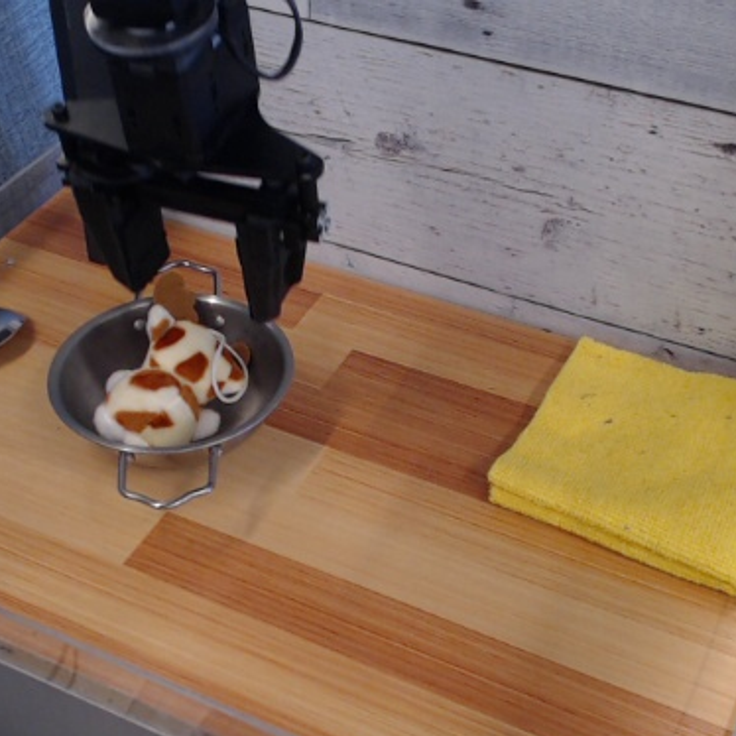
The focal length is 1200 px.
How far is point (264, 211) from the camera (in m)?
0.39
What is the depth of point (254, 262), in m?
0.41
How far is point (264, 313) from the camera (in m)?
0.42
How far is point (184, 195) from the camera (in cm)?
40.9
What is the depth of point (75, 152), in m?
0.42
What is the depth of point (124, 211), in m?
0.43
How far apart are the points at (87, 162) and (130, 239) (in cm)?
3.2
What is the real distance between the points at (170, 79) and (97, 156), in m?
0.06
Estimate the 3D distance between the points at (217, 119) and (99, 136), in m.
0.04
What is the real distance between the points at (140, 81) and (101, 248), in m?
0.08
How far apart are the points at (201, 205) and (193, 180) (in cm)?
1.0
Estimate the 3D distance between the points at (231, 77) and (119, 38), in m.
0.05
